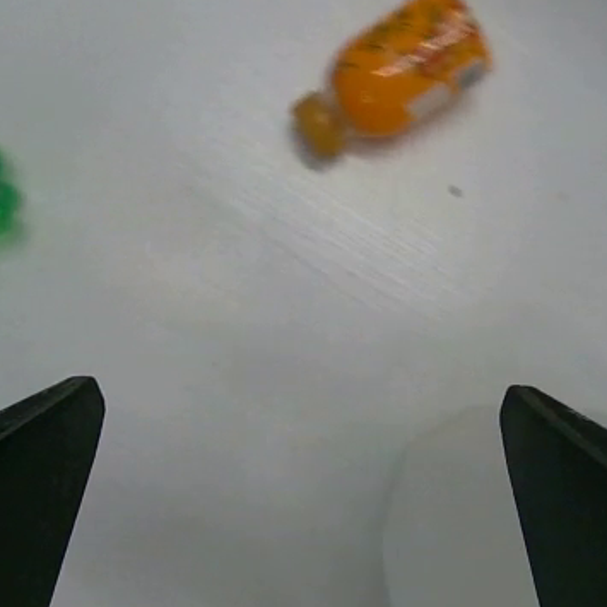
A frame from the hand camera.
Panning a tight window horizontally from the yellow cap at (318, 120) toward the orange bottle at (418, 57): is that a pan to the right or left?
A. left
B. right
B

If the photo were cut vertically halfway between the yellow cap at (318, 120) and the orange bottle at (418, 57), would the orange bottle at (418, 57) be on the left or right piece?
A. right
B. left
A

